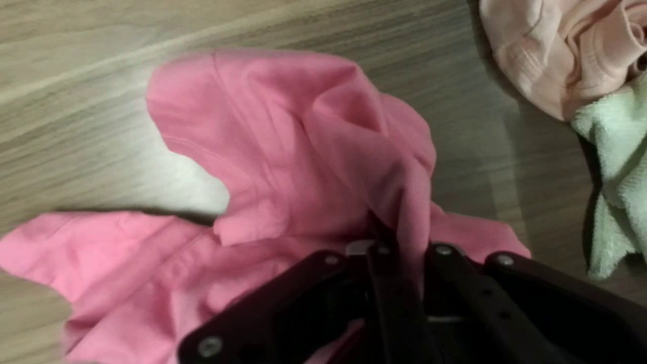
**Question:** Depth to the peach shirt at (x=561, y=60), please. Measure in cm.
**Answer:** 20.9 centimeters

**Question:** If I'm looking through this camera, how far away is the pink shirt at (x=283, y=152) in cm?
**Answer:** 17.2 centimeters

**Question:** Next: depth of the spot at pixel (x=80, y=156) minus depth of the spot at pixel (x=367, y=213). Measure in cm.
**Answer:** 4.2 centimeters

**Question:** Tell which is farther away: the spot at pixel (x=266, y=30) or the spot at pixel (x=230, y=300).
**Answer:** The spot at pixel (x=266, y=30)

**Question:** Is it the spot at pixel (x=347, y=40) or the spot at pixel (x=279, y=132) that's closer to the camera?
**Answer:** The spot at pixel (x=279, y=132)

